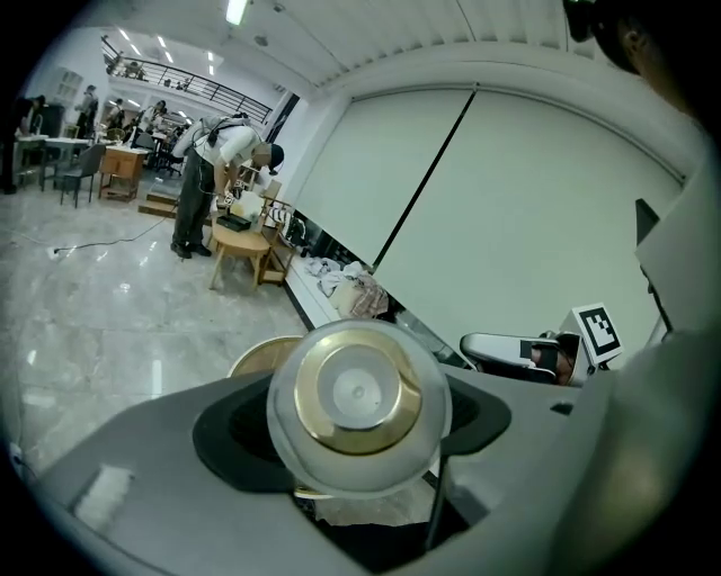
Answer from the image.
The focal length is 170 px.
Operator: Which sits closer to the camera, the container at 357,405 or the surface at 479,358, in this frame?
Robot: The container at 357,405 is nearer the lens.
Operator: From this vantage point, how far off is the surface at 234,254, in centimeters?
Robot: 119.6 centimeters.
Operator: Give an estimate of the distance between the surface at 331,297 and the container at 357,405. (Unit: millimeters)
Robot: Looks like 1223 millimeters.
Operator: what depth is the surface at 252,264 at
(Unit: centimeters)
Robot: Its depth is about 188.9 centimeters.
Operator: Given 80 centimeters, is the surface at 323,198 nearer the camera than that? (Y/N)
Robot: N
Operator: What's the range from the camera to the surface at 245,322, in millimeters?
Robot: 1161 millimeters from the camera.
